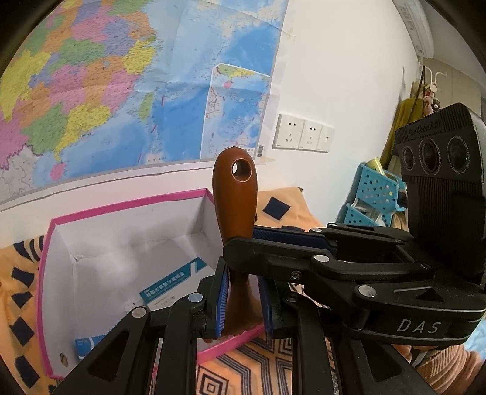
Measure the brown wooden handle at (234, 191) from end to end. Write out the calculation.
Physical size ≈ 4.6 cm
Opposite edges: (234, 147), (234, 236)
Size in the image = 236 - 147 = 89 px
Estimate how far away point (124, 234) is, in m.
0.281
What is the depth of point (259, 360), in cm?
20.2
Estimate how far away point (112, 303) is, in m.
0.214
